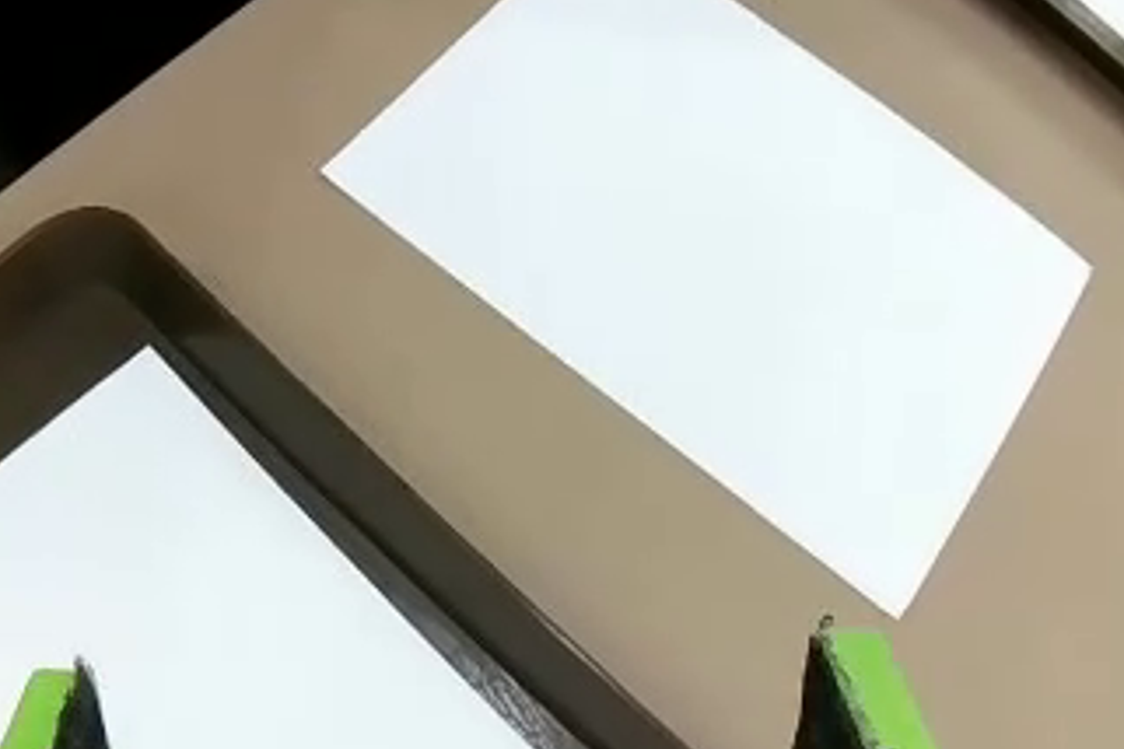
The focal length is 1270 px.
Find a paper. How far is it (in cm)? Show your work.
Location: (674, 197)
Endpoints: (470, 36), (996, 443)
Span in pixels = √((996 − 470)² + (443 − 36)²) = 665 px
Actual span ≈ 29.9 cm
Depth = focal length × actual span / span in pixels = 1270 × 29.9 / 665 = 57.1 cm
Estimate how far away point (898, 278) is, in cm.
53.4
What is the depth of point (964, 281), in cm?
53.7
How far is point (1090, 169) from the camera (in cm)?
56.9
